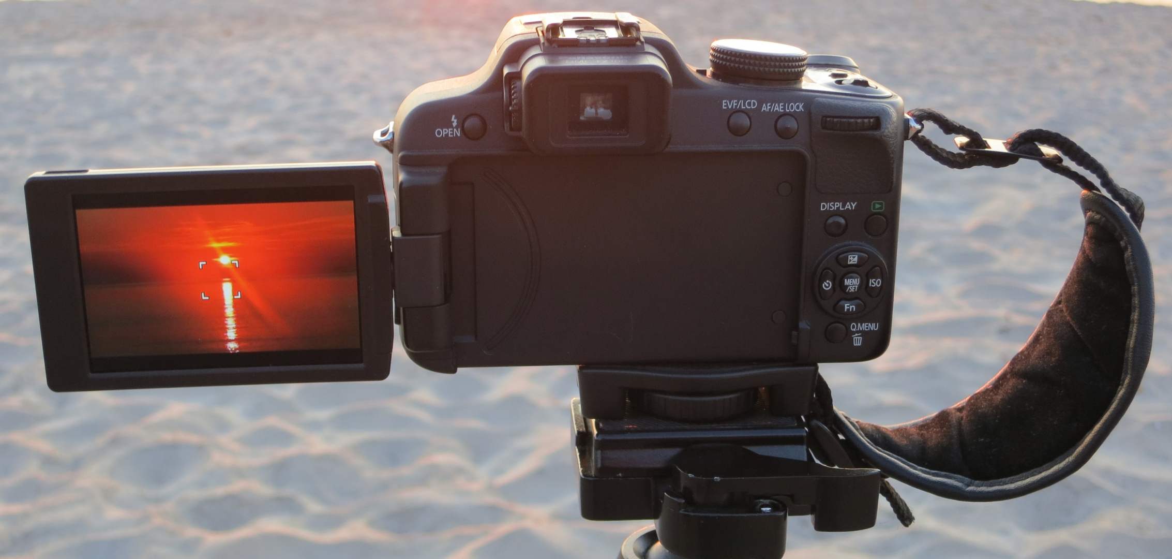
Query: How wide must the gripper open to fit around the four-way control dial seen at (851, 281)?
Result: 0.7 in
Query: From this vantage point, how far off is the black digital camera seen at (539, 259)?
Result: 15.2 in
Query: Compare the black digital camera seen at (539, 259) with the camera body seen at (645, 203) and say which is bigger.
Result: the black digital camera
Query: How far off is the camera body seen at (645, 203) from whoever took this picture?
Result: 15.2 in
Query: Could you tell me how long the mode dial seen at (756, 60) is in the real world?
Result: 0.9 in
